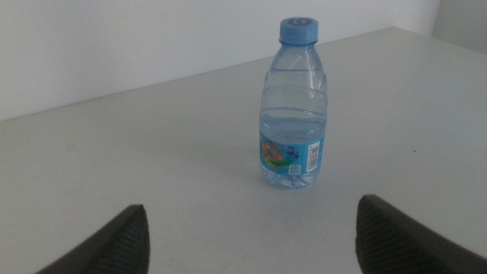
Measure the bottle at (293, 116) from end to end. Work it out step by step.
True size ≈ 16.7 cm
Opposite edges: (293, 17), (293, 188)
Size in pixels = 188 - 17 = 171 px
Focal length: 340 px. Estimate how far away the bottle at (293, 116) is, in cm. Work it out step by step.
Distance from the camera = focal length × true size / size in pixels = 340 × 16.7 / 171 = 33.2 cm
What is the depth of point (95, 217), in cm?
33.0
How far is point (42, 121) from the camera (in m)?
0.48
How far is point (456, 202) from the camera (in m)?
0.34
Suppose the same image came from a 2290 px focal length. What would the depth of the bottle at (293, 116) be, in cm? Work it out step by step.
Distance from the camera = focal length × true size / size in pixels = 2290 × 16.7 / 171 = 223.6 cm
